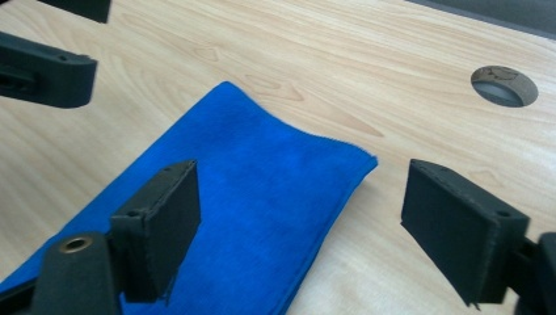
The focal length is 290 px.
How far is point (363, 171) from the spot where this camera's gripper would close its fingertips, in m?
0.07

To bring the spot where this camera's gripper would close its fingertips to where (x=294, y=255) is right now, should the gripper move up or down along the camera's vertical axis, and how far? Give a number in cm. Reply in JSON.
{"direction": "down", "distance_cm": 5.2}

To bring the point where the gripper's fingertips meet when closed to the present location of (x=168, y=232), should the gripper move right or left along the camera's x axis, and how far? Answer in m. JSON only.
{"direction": "left", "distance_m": 0.037}

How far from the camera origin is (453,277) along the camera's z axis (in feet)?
0.24

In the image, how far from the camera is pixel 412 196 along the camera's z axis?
85mm

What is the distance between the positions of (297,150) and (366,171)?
0.06m

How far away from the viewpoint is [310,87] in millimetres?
251

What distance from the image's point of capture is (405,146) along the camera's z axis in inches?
8.34

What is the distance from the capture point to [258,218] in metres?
0.18

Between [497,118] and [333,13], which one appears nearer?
[497,118]

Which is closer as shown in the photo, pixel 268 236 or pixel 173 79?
pixel 268 236

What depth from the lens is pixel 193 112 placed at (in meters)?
0.22

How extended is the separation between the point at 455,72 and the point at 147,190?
0.896ft

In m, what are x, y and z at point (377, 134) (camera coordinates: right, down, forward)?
(0.077, -0.017, 0.219)

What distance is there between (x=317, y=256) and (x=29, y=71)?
6.51 inches

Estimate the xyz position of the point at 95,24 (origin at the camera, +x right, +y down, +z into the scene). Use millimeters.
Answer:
(-211, -154, 328)

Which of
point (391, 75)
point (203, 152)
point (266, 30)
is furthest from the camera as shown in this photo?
point (266, 30)

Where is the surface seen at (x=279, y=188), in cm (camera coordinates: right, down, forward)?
(0.2, 2.1, 19.2)

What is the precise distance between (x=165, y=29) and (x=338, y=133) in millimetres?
229

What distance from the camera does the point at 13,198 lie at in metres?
0.21

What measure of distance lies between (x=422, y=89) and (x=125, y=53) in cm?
29.1

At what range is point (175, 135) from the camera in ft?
0.70

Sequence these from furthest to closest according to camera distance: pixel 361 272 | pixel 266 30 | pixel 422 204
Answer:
pixel 266 30 > pixel 361 272 > pixel 422 204

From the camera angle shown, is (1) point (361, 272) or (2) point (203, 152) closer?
(1) point (361, 272)

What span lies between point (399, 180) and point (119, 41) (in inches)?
12.24

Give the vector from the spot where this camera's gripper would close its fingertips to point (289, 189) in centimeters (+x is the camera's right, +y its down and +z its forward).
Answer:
(-0.1, 1.5, 7.8)

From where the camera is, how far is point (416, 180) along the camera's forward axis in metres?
0.08
